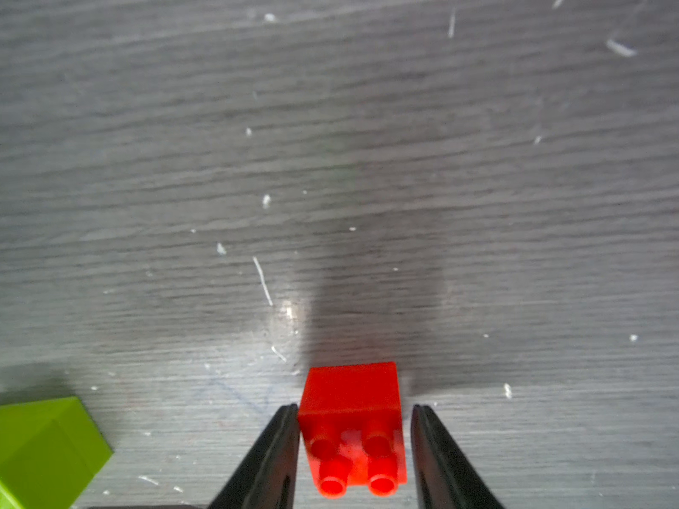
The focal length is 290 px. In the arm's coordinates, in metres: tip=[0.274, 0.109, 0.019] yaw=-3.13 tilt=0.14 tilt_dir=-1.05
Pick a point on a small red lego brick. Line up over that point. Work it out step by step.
Small red lego brick: at (349, 387)
Where the gripper would land: (366, 418)
Gap right in the image ~ -0.006 m
Gap up in the image ~ 0.013 m
Image right, in the arm's axes = (cos(yaw), sin(yaw)) = (cos(-3.13), sin(-3.13)) = (-1.000, -0.012)
Image up, in the arm's axes = (-sin(yaw), cos(yaw)) = (0.012, -1.000)
Move = gap right * image right + gap up * image up = -0.006 * (-1.000, -0.012) + 0.013 * (0.012, -1.000) = (0.006, -0.013) m
Goal = tip + move = (0.274, 0.109) + (0.006, -0.013) = (0.280, 0.096) m
Length of the move = sqrt(0.006**2 + (-0.013)**2) = 0.014 m
Lined up to begin with (within 0.02 m)? 0.014 < 0.02, so yes
